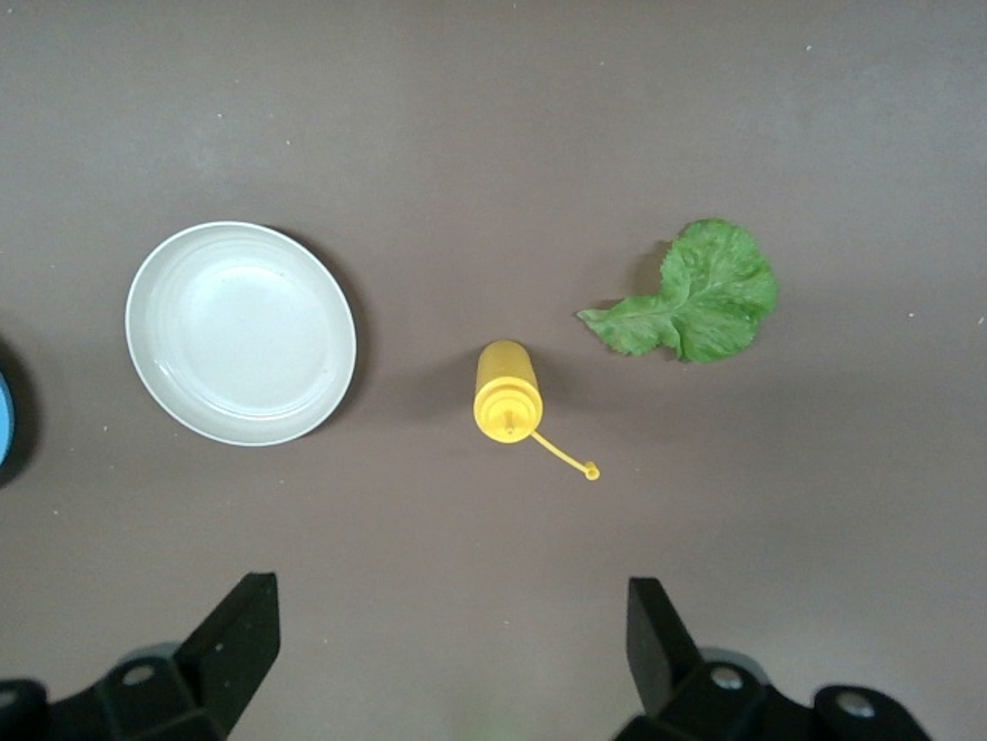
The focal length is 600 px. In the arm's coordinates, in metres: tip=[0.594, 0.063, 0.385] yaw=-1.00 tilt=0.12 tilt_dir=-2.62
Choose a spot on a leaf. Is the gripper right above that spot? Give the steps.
Leaf: pixel (717, 294)
Spot straight below the gripper: (483, 339)
Error right in the image ≈ 0.204 m
Error up in the image ≈ 0.040 m
Image right, in the arm's axes = (cos(yaw), sin(yaw)) = (cos(-1.00), sin(-1.00)) = (0.540, -0.841)
Image up, in the arm's axes = (-sin(yaw), cos(yaw)) = (0.841, 0.540)
Move = error right × image right + error up × image up = 0.204 × (0.540, -0.841) + 0.040 × (0.841, 0.540) = (0.144, -0.150) m
Goal = tip + move = (0.594, 0.063) + (0.144, -0.150) = (0.738, -0.087) m
Distance to move = √(0.144² + (-0.150)²) = 0.208 m
Lined up (within 0.02 m)? 0.208 ≥ 0.02, so no
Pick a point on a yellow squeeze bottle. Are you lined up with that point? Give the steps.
Yellow squeeze bottle: pixel (509, 408)
Spot straight below the gripper: (483, 339)
Error right in the image ≈ 0.019 m
Error up in the image ≈ -0.020 m
Image right, in the arm's axes = (cos(yaw), sin(yaw)) = (cos(-1.00), sin(-1.00)) = (0.540, -0.841)
Image up, in the arm's axes = (-sin(yaw), cos(yaw)) = (0.841, 0.540)
Move = error right × image right + error up × image up = 0.019 × (0.540, -0.841) + (-0.020) × (0.841, 0.540) = (-0.007, -0.027) m
Goal = tip + move = (0.594, 0.063) + (-0.007, -0.027) = (0.587, 0.036) m
Distance to move = √((-0.007)² + (-0.027)²) = 0.028 m
Lined up (within 0.02 m)? 0.028 ≥ 0.02, so no
